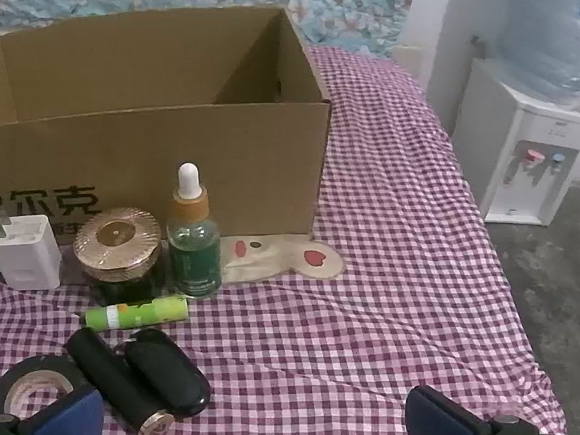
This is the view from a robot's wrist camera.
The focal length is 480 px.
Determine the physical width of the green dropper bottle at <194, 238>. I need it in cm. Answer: ~3.0cm
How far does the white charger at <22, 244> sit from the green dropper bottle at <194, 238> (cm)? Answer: ~11.5cm
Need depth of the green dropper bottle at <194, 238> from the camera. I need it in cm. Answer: ~27.3cm
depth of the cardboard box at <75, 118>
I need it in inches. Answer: ~10.2in
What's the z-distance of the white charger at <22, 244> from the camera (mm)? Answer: ~279mm
